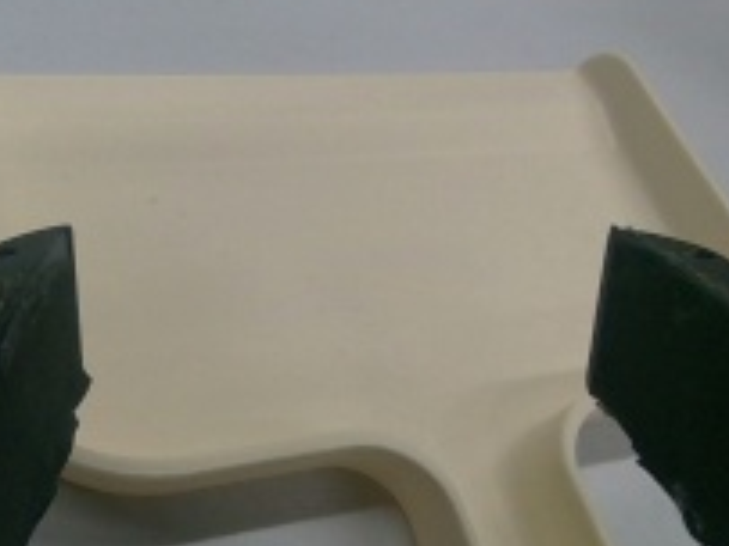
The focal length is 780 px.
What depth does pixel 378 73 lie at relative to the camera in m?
0.215

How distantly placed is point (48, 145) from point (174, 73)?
0.040 metres

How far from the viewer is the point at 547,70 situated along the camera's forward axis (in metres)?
0.239

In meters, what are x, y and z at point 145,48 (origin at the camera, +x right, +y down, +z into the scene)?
(-0.056, -0.057, 0.193)

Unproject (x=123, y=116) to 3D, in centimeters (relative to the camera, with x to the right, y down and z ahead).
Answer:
(-5.7, -3.7, 17.7)

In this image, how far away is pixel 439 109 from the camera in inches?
8.40

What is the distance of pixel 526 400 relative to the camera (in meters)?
0.169

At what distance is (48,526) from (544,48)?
0.640ft

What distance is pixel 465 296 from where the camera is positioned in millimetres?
180

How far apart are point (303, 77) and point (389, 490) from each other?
0.110 m

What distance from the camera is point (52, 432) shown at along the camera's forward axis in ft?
0.269

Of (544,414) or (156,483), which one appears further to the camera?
(544,414)

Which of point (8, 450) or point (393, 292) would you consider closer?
point (8, 450)

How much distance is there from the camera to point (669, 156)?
0.212 meters

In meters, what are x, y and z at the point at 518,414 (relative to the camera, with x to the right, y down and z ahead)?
(0.031, 0.029, 0.167)

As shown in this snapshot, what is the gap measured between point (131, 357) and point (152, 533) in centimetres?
3.4

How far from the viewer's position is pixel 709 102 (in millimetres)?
255

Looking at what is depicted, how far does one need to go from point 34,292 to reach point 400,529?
90 mm

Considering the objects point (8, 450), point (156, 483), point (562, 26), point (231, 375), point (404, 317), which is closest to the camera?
point (8, 450)

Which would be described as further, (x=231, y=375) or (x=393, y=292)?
(x=393, y=292)

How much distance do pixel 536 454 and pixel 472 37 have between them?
12.9cm

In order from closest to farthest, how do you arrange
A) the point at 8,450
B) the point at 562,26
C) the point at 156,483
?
the point at 8,450
the point at 156,483
the point at 562,26

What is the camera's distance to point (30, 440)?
76 millimetres
